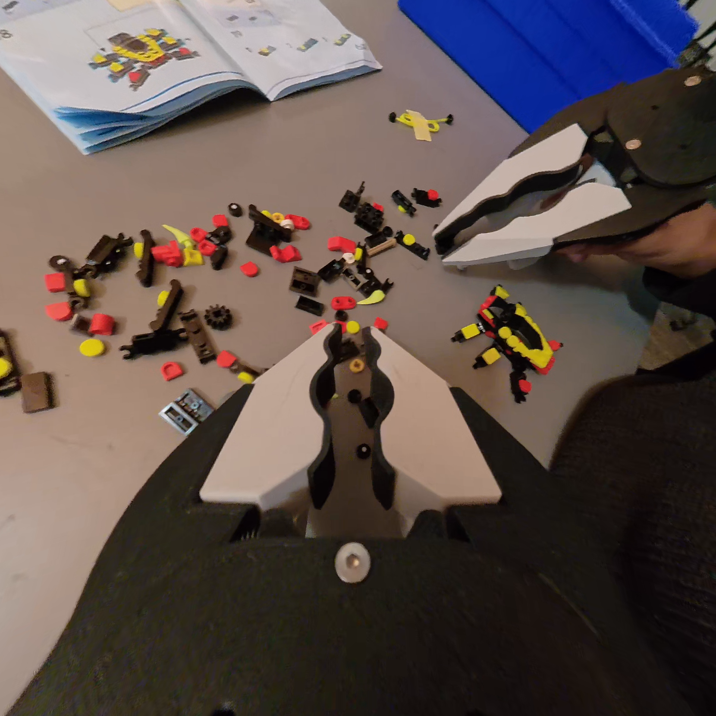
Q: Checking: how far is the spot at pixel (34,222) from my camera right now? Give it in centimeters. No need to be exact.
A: 14 cm
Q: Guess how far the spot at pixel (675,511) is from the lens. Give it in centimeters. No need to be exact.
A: 15 cm
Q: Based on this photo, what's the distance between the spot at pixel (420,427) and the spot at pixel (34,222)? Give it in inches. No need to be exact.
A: 8 in
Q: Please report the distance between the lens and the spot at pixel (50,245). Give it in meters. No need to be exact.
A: 0.14 m
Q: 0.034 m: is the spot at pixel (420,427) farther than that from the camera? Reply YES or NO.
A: YES
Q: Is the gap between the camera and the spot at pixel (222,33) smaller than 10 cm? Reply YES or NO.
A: NO
